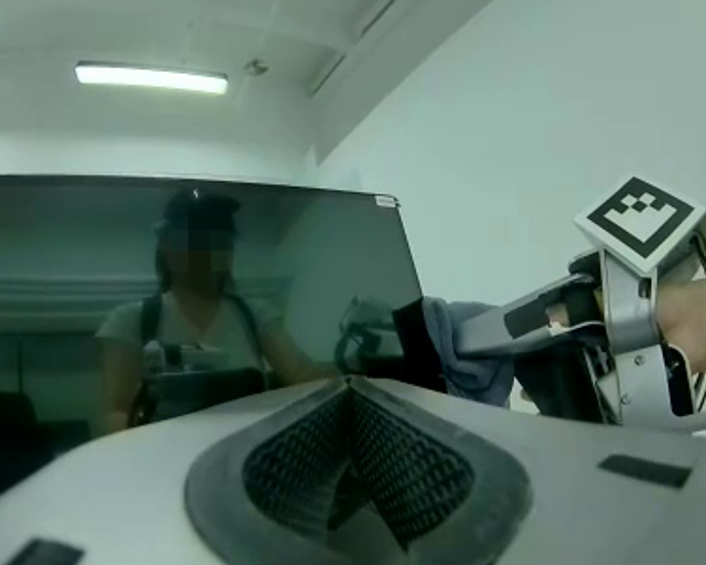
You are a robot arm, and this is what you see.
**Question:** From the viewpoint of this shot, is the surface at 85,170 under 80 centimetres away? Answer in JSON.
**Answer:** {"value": false}

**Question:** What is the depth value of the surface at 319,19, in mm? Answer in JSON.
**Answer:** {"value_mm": 1965}

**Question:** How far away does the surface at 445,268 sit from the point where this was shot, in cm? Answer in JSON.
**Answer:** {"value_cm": 159.5}

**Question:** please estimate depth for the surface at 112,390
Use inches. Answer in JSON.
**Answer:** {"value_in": 4.2}

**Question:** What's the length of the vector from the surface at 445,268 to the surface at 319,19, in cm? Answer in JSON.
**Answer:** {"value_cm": 252.9}

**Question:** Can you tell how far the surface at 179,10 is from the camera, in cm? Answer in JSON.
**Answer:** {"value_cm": 137.5}

